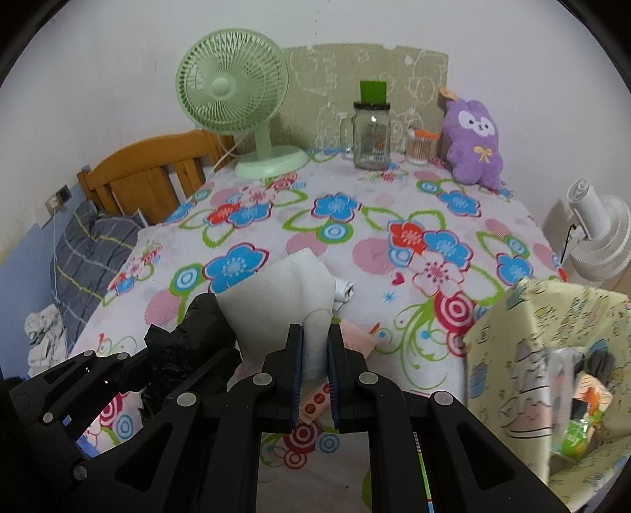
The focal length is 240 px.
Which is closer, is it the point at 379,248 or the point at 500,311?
the point at 500,311

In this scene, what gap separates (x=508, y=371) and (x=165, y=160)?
2.955 ft

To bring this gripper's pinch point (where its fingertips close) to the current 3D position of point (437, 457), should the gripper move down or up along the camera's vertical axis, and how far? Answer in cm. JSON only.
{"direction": "down", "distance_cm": 1.8}

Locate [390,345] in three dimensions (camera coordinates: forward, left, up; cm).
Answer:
(20.3, -6.8, -6.6)

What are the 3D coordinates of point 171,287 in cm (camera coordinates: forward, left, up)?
(27.7, 18.5, -2.2)

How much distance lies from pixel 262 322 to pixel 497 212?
43.1 centimetres

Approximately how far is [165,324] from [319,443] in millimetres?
208

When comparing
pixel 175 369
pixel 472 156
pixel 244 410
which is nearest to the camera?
pixel 244 410

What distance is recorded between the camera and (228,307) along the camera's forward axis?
14.4cm

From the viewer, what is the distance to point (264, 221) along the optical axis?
35.5 centimetres

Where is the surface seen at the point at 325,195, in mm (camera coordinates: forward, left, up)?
(390, -20, 124)

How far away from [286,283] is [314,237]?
183 mm

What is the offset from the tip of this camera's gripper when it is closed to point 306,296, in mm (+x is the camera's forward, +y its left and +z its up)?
(2, 5, 23)

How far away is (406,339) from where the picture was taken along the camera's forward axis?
0.204m

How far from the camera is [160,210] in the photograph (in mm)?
794

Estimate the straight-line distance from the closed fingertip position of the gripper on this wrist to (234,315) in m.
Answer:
0.052

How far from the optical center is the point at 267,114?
1.193 feet

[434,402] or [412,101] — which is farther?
[412,101]

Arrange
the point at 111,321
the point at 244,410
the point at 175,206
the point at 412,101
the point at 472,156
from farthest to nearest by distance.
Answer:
the point at 175,206 → the point at 412,101 → the point at 472,156 → the point at 111,321 → the point at 244,410

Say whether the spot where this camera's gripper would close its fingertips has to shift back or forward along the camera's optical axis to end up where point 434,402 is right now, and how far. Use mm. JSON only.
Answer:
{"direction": "back", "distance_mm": 65}

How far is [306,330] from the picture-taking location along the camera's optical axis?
117 millimetres

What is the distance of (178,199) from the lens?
2.551ft

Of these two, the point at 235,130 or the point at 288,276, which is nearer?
the point at 288,276

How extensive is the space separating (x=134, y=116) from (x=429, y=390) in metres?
1.022

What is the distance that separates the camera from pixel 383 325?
21.7 centimetres

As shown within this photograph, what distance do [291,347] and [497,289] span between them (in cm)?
25.9

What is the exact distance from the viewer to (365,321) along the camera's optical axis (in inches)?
8.76
